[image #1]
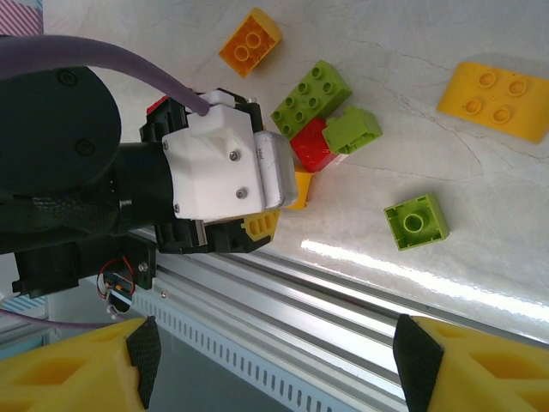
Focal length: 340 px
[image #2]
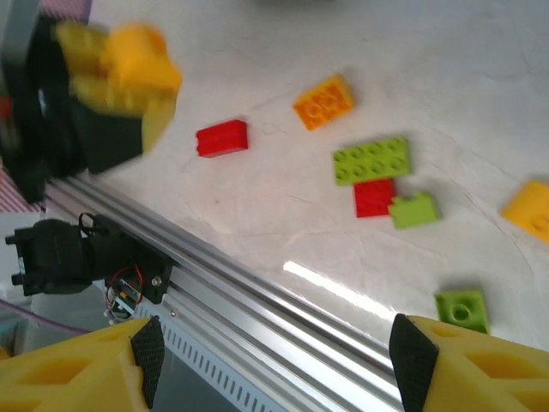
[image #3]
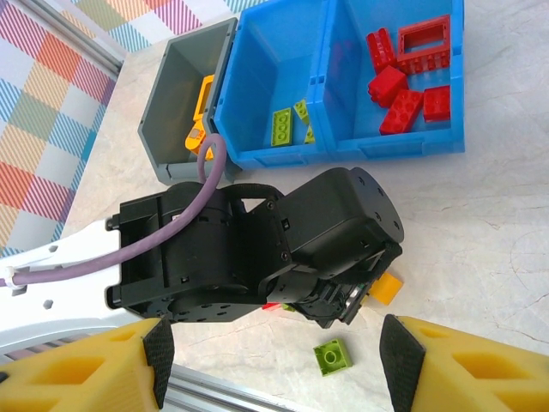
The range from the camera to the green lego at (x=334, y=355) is 37.6 cm.
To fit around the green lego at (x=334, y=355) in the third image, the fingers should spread 3.7 cm.
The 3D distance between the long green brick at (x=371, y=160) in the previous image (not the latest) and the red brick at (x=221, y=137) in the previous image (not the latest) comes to 17.6 cm.
